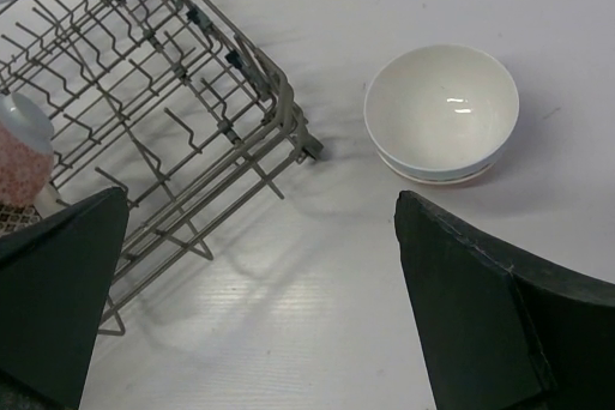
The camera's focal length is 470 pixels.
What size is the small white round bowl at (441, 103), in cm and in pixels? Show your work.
Physical size ≈ 11.5 cm
Edge pixels: (365, 114), (518, 114)
Size in the image = 518 − 365 = 153 px
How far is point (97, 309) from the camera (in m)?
0.127
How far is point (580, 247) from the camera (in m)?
0.381
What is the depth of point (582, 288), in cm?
7.4
